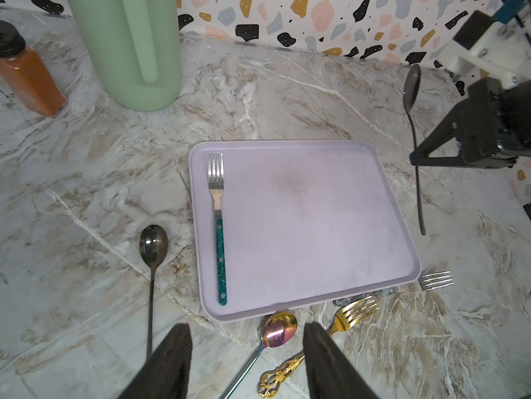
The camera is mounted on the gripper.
**Question:** Give the lateral move that would center the gripper on the teal-handled fork located at x=214, y=171.
(A) 5.8 cm right (B) 5.8 cm left
**Answer:** (B)

**Question:** How far do the arm's fingertips sit from the lilac tray located at x=318, y=243?
(A) 29.6 cm (B) 18.7 cm (C) 11.8 cm
**Answer:** (A)

**Question:** Compute the distance along the gripper's forward axis from the finger tips to the teal-handled fork located at x=214, y=171.
(A) 18.7 cm (B) 12.1 cm (C) 29.0 cm
**Answer:** (C)

